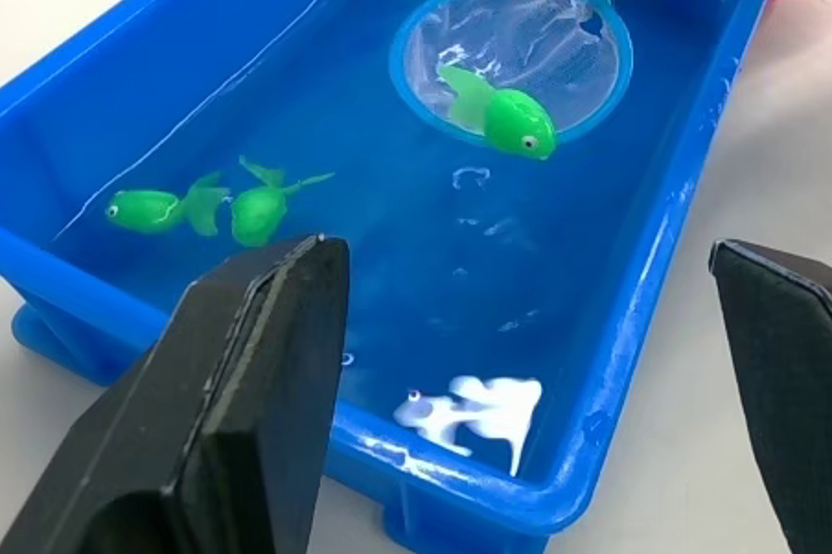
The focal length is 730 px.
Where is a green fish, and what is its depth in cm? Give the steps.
Position in the image: (499, 111)
Opposite edges: (455, 93), (557, 144)
Size in the image = √((557 - 455)² + (144 - 93)²) = 114 px
True size ≈ 3.7 cm
Distance from the camera = focal length × true size / size in the image = 730 × 3.7 / 114 = 23.7 cm
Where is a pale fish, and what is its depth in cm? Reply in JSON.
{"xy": [473, 416], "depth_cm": 20.5}
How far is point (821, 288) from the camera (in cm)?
7.5
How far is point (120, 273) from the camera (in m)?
0.22
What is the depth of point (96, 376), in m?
0.20
